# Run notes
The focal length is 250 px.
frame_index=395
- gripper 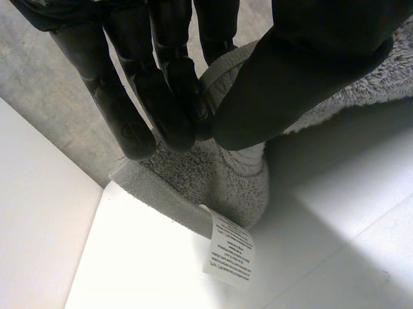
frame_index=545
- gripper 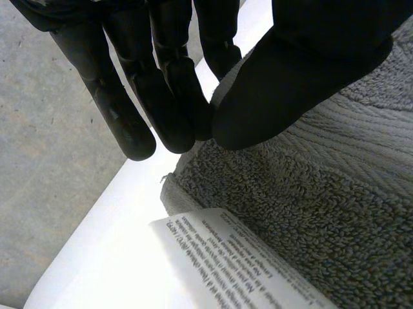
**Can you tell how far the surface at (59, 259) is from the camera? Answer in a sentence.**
The camera is 46.3 centimetres from the surface at (59, 259).

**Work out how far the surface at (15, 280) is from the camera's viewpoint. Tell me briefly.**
Looks like 45.9 centimetres.

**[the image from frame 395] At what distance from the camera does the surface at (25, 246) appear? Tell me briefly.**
Roughly 35.1 centimetres.

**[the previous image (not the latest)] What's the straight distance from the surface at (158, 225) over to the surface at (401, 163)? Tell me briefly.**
About 26.3 centimetres.

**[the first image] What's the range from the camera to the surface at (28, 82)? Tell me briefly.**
Estimated at 55.4 centimetres.

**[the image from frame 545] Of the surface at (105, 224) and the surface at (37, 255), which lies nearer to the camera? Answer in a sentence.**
The surface at (105, 224) sits closer.

